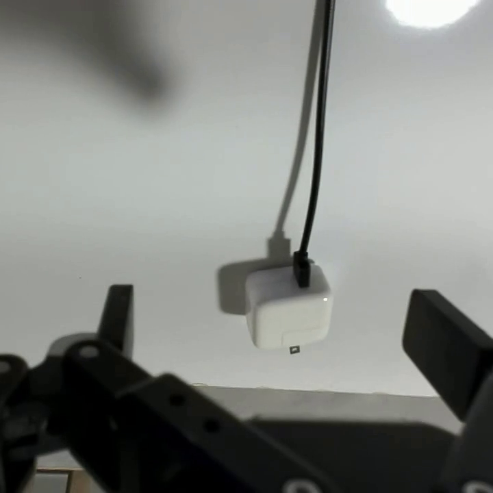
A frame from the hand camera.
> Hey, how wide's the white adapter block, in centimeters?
5
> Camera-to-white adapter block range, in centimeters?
28
